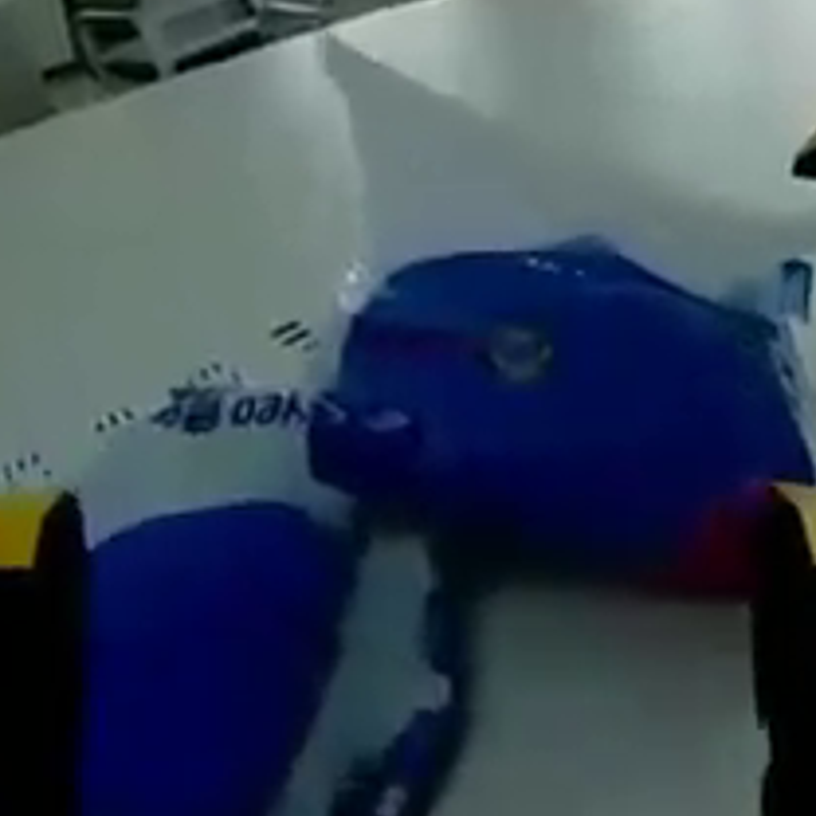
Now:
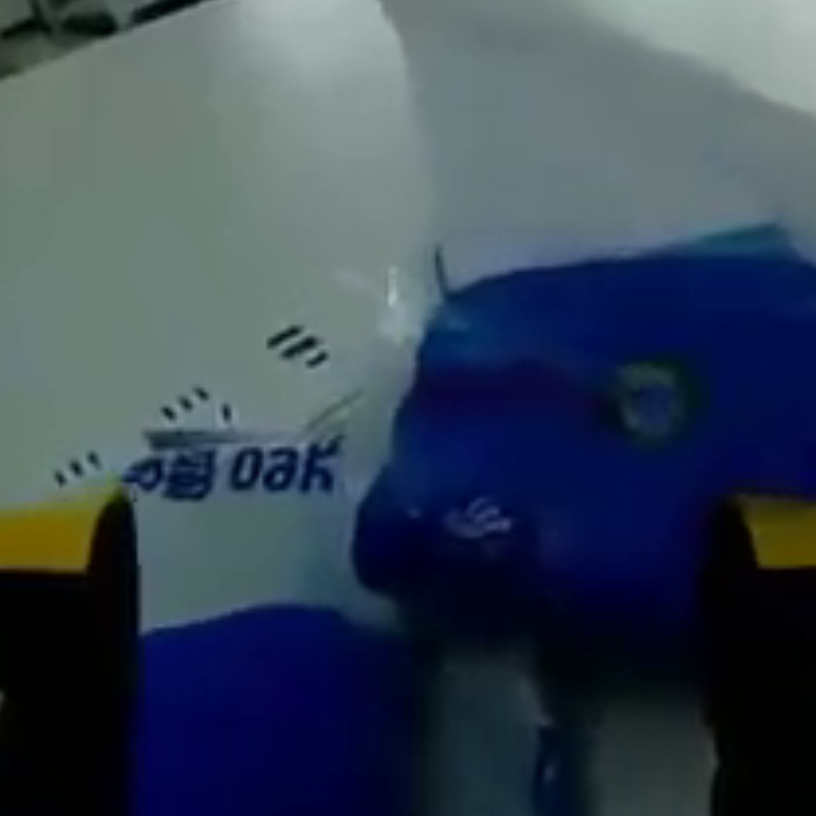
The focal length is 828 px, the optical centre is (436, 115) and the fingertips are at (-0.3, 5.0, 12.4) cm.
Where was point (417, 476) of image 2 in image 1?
[354, 398]
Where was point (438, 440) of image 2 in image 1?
[370, 375]
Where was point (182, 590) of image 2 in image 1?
[182, 492]
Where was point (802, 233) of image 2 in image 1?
[627, 241]
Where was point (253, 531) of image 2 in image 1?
[245, 451]
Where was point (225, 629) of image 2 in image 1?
[209, 519]
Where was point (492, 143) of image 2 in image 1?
[414, 173]
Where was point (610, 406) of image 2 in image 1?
[485, 354]
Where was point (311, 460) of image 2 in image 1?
[291, 402]
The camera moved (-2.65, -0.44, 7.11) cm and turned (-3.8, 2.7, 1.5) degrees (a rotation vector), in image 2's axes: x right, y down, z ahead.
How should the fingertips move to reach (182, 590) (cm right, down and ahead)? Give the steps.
Same point in image 1: (182, 492)
Lens distortion: too large to triangulate
Estimated depth: about 15.4 cm
Right of the camera: about -5.6 cm
Down from the camera: about 10.4 cm
From the fingertips = (right, down, depth) - fingertips = (-5.6, 10.4, 15.4) - (-0.3, 5.0, 12.4) = (-5.3, 5.4, 3.0) cm
Between the fingers? no
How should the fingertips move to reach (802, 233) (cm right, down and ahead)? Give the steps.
Same point in image 1: (627, 241)
Lens distortion: too large to triangulate
Estimated depth: about 13.1 cm
Right of the camera: about 6.3 cm
Down from the camera: about 2.0 cm
From the fingertips = (right, down, depth) - fingertips = (6.3, 2.0, 13.1) - (-0.3, 5.0, 12.4) = (6.6, -3.0, 0.7) cm
Between the fingers? no
